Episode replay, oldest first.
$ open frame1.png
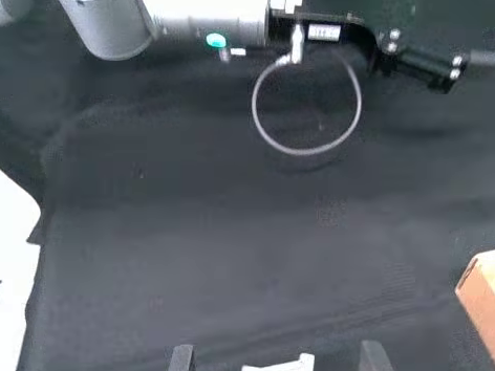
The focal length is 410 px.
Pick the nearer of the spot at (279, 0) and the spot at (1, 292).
spot at (279, 0)
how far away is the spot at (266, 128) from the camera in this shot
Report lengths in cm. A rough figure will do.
38
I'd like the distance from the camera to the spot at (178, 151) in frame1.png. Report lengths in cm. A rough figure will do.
36
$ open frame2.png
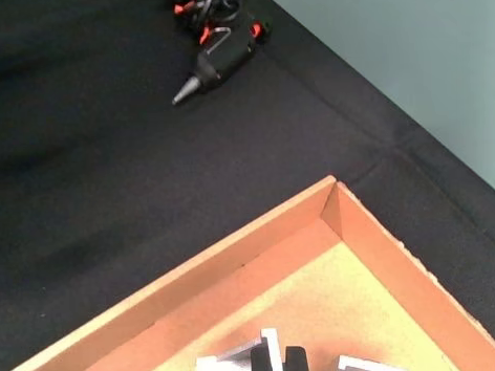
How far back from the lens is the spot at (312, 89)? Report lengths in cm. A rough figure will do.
35
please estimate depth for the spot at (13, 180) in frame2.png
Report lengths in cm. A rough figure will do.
27
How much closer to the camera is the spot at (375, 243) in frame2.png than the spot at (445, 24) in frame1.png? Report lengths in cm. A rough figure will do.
23
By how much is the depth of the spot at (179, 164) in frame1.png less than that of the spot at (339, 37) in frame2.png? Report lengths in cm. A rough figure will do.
40
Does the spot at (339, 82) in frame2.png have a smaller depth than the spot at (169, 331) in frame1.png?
no
